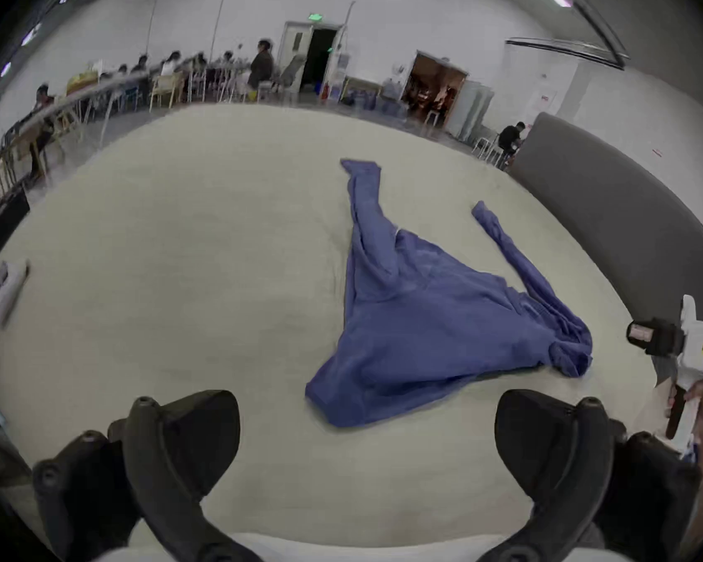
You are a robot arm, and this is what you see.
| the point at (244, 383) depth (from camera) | 18 centimetres |
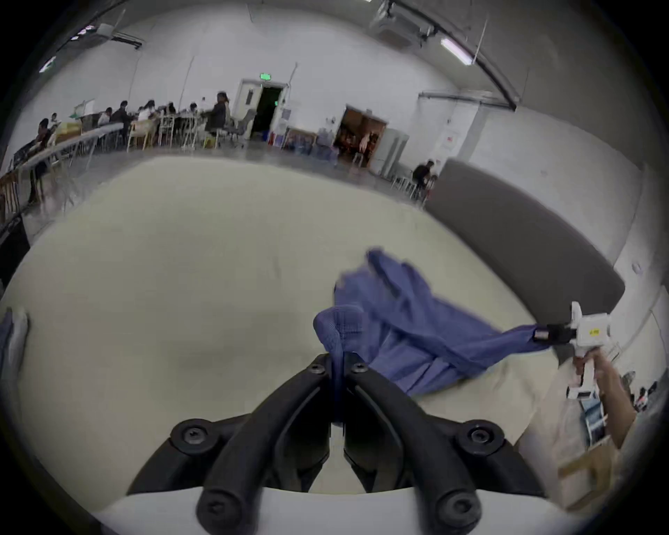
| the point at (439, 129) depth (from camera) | 606 centimetres |
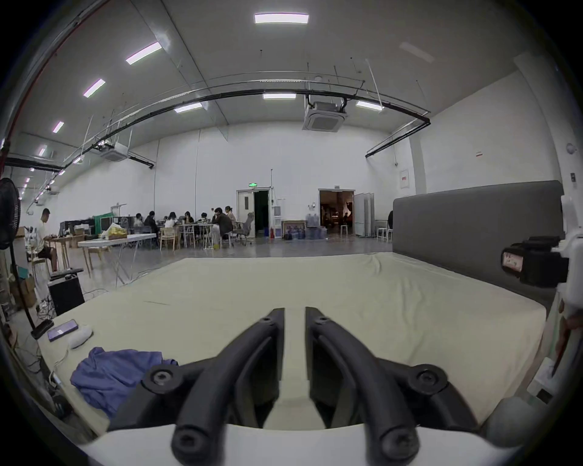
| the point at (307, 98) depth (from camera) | 334 centimetres |
